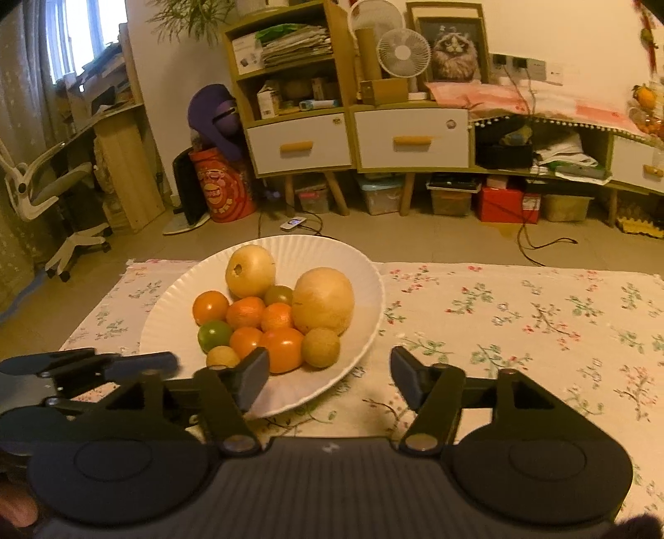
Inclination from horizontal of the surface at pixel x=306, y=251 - 30 deg
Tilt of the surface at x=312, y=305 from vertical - 47 deg
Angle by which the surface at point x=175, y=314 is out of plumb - 59 deg
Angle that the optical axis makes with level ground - 34 deg
